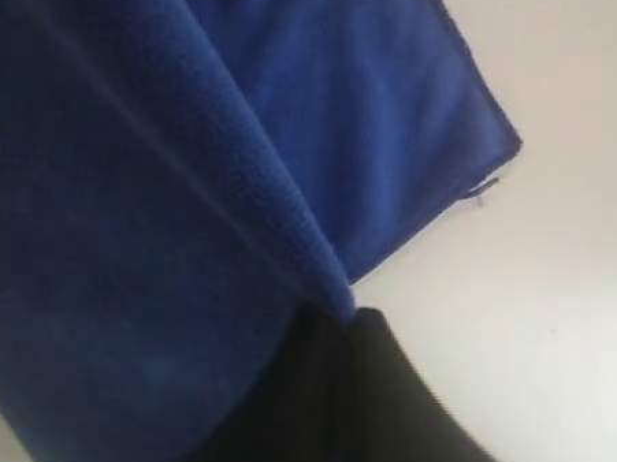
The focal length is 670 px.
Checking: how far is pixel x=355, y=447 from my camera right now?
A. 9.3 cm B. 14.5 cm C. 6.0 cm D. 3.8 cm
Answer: A
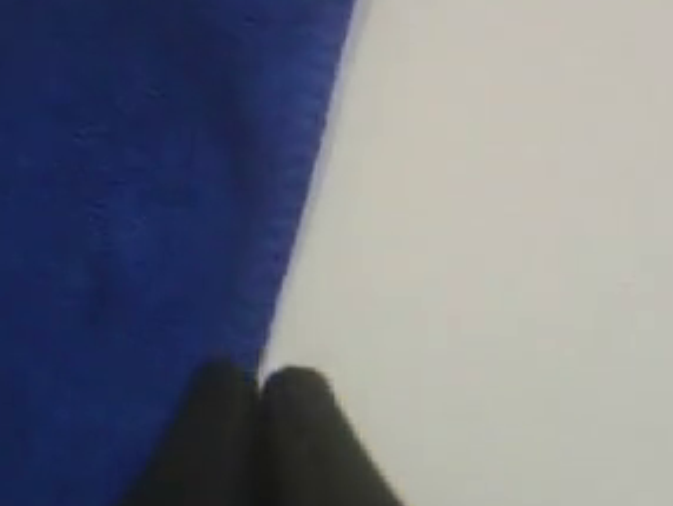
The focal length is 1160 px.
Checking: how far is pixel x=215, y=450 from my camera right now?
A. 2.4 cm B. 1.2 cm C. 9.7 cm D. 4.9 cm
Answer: C
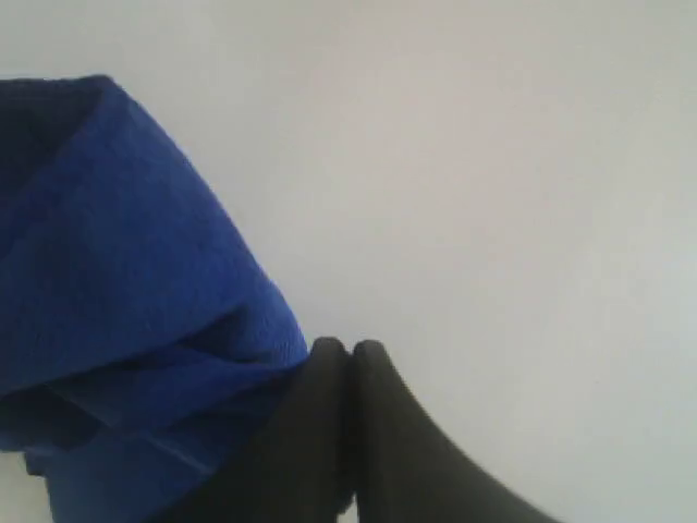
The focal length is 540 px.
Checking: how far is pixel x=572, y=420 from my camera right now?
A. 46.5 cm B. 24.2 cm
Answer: B
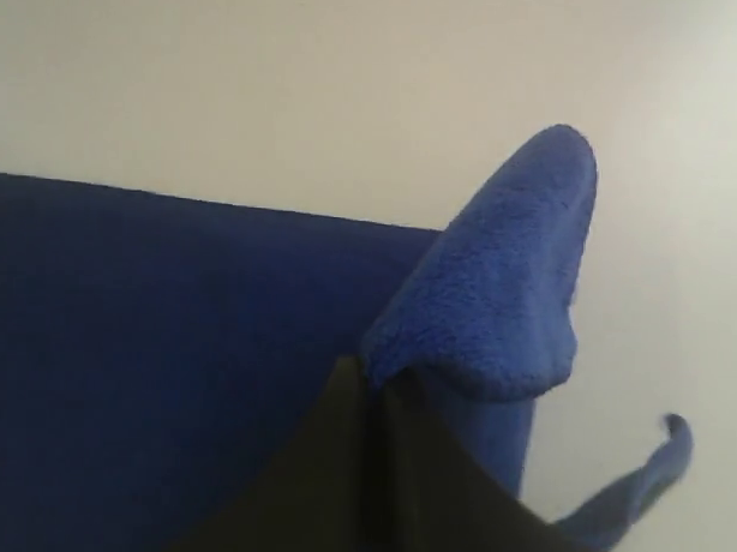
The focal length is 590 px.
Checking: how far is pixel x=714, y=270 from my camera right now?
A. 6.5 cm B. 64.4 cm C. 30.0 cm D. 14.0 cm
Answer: C
